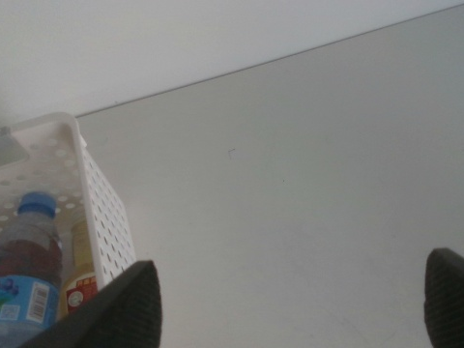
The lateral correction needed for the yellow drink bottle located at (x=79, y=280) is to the left.
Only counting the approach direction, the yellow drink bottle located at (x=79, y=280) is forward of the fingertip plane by 8.9 in.
